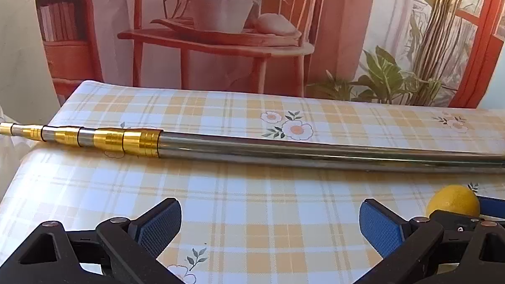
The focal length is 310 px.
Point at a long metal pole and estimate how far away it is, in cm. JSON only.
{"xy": [150, 142], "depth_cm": 30.4}
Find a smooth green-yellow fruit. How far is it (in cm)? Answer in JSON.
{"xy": [459, 199], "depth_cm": 24.1}
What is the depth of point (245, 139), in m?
0.316
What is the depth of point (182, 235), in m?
0.250
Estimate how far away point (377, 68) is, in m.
0.712
